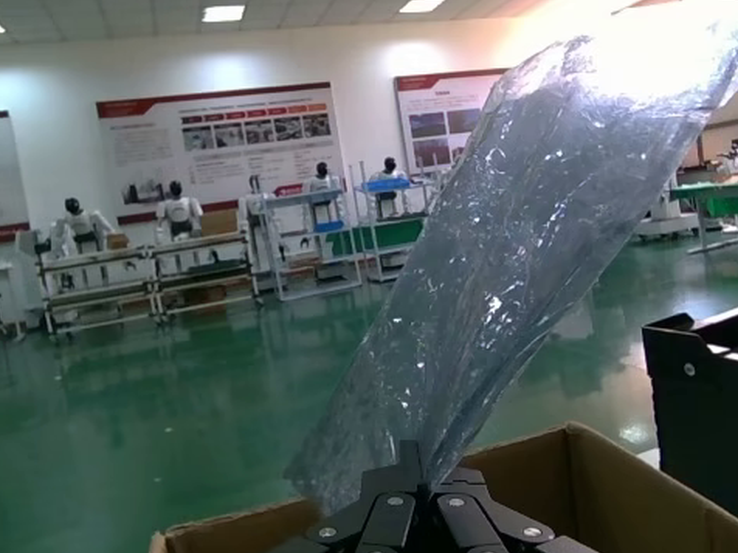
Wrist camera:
From the camera, how far is the surface at (154,28)? Give it in meters.
Answer: 6.91 m
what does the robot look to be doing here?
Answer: It seems to be handling a clear plastic bag with the gripper over an open box.
How much distance separates the camera from the surface at (24,270)? Give it in meters.
Answer: 6.43 m
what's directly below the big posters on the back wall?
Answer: Humanoid-looking robots and metal racks stand below the posters.
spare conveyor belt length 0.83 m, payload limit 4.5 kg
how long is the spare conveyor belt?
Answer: 0.83 m
Need the closer of the surface at (630,350) and the packaging near (524,259) to the camera.
Answer: the packaging near (524,259)
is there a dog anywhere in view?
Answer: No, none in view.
Give me the range from the camera to the surface at (112,468). Give it in meters.
Answer: 2.72 m
